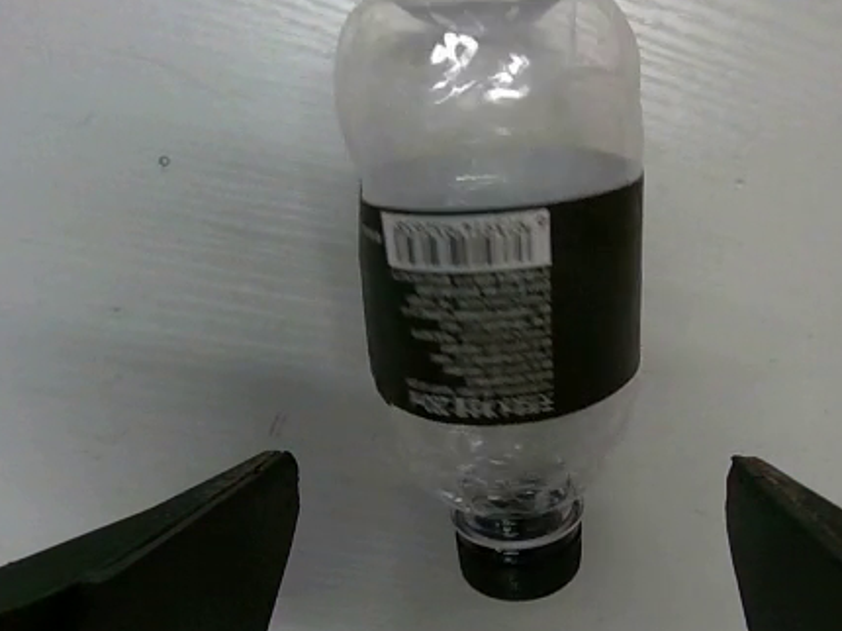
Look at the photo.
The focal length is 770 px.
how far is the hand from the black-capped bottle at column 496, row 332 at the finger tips about 27mm
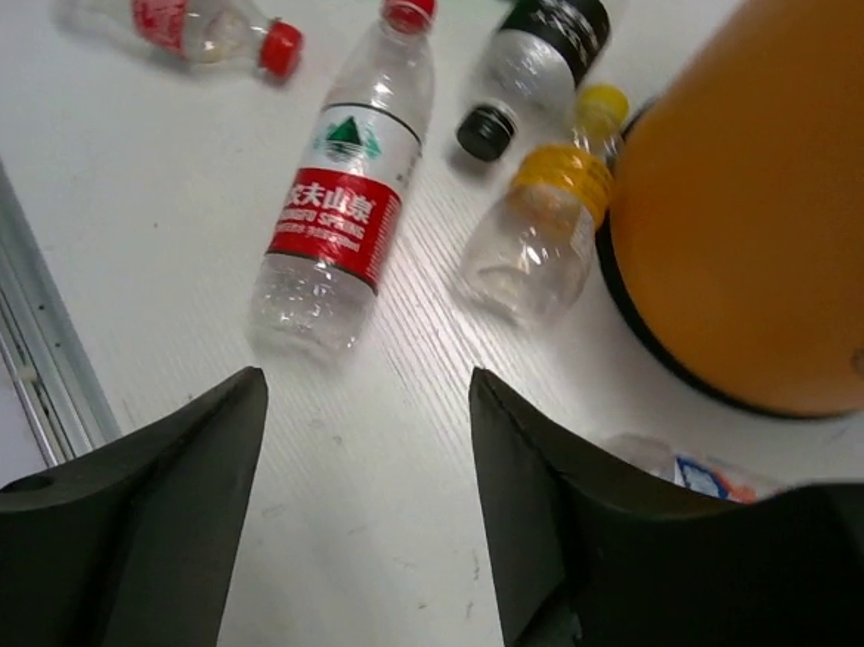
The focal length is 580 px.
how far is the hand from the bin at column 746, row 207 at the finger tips about 182mm
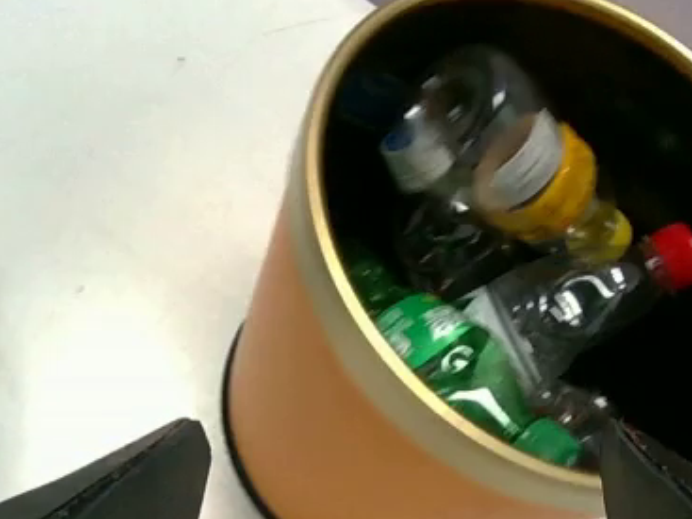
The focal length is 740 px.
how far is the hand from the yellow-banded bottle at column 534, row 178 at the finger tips about 216mm
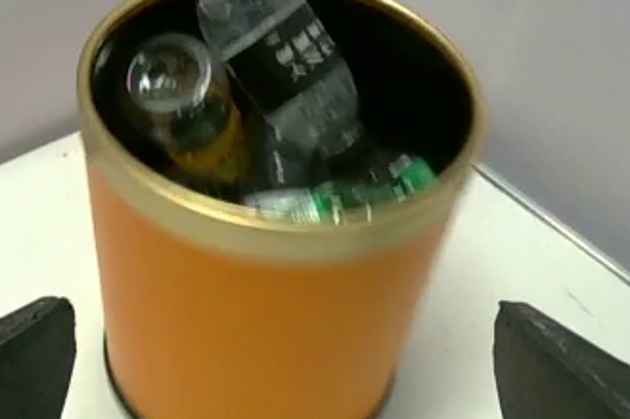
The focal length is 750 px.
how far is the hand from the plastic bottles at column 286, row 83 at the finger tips about 287mm
